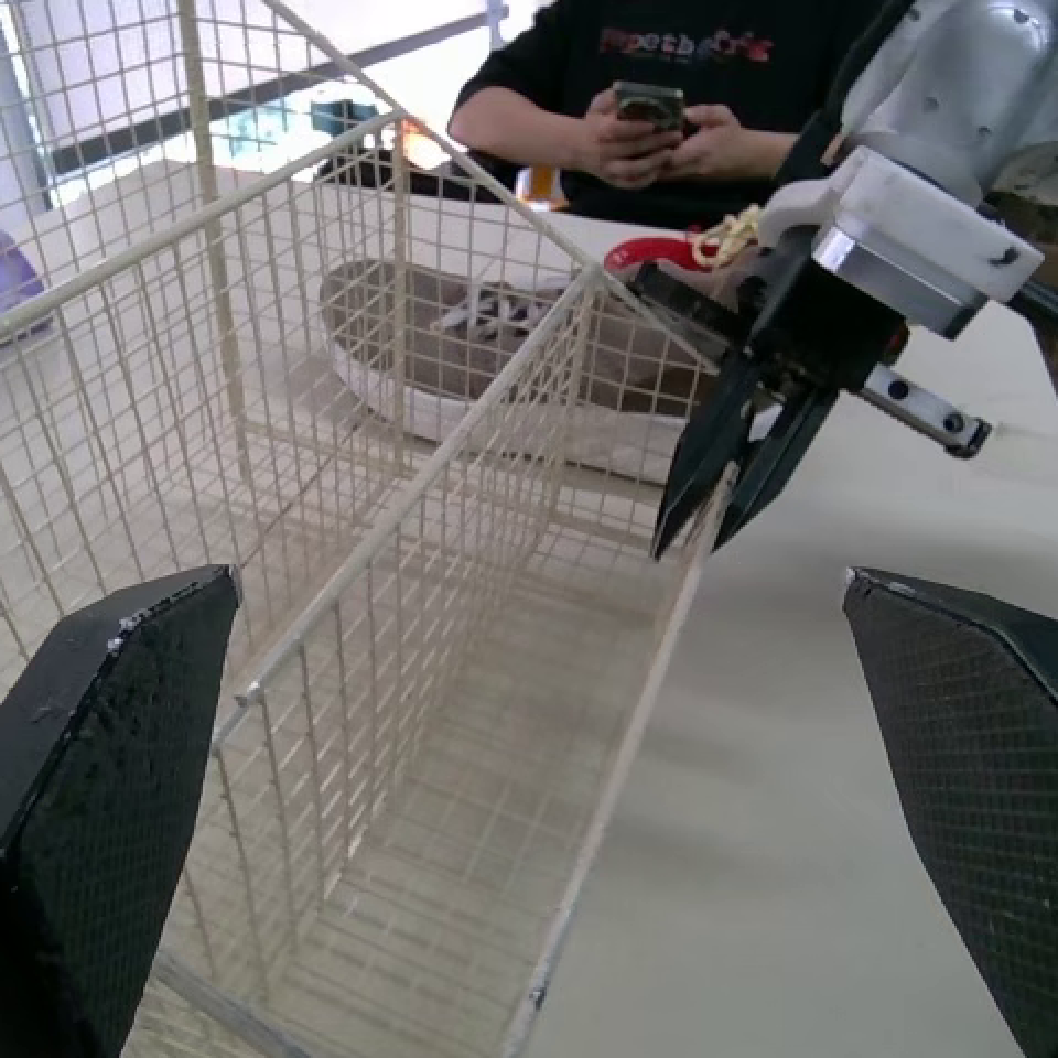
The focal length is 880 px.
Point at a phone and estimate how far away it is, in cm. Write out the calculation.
Position in the image: (657, 104)
Endpoints: (618, 102), (681, 111)
Size in the image = sqrt((681 - 618)^2 + (111 - 102)^2) = 64 px
Actual size: about 6.4 cm
Depth = focal length * actual size / size in the image = 880 * 6.4 / 64 = 88.0 cm
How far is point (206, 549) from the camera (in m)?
0.380
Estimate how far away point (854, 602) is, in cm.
9.9
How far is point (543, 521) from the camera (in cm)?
39.9
